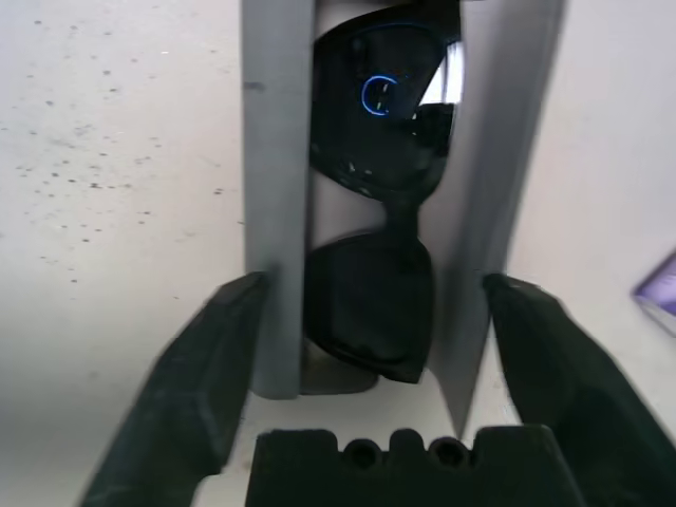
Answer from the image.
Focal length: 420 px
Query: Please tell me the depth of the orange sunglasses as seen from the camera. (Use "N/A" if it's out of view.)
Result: N/A
